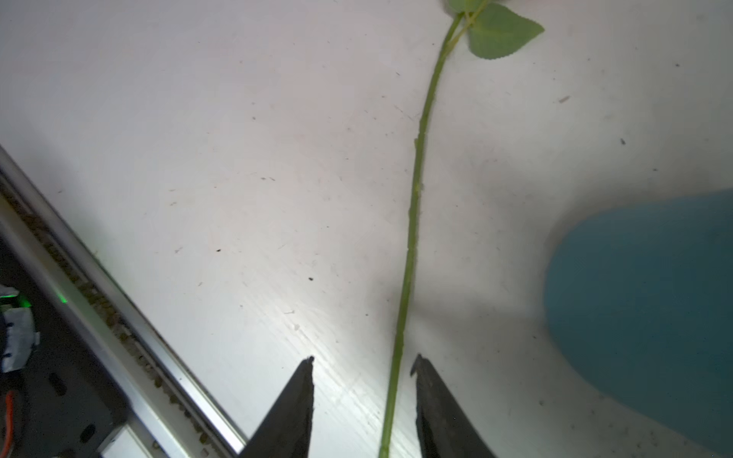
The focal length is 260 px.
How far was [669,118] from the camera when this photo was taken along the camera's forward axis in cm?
16.5

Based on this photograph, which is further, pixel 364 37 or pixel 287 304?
pixel 364 37

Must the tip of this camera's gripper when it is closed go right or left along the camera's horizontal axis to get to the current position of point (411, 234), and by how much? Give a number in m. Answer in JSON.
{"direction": "right", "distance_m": 0.031}

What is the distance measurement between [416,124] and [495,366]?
15.0cm

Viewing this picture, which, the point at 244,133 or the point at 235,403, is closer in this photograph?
the point at 235,403

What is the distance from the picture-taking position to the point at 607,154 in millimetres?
165

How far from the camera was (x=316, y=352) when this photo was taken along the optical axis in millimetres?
160

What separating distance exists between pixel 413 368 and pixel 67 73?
1.090 ft

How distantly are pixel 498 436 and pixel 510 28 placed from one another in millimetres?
244

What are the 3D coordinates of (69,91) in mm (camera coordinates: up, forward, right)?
(98, 201, -232)

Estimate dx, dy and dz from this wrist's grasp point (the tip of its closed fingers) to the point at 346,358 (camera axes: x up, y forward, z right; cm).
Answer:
(-2.7, 6.4, -1.1)

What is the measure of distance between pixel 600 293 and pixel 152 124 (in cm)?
29.2

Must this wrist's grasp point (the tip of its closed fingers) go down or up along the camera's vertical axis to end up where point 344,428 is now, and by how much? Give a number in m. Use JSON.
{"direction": "down", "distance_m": 0.063}

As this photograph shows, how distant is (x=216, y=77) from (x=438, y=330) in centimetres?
23.0

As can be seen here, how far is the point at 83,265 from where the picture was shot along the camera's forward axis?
19.0 centimetres

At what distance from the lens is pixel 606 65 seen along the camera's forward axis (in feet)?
0.569

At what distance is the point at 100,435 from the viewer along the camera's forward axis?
0.151 m

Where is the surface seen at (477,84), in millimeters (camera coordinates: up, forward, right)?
(91, 178, 77)

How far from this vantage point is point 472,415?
14.9 centimetres

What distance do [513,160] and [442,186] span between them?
0.161 ft

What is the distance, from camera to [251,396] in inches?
6.25

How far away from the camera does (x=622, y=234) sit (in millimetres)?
115

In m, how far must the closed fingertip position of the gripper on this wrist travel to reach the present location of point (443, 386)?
0.030

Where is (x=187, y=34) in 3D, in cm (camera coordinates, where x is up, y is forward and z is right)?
(14.0, 20.1, -14.0)

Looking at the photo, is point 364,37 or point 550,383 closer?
point 550,383
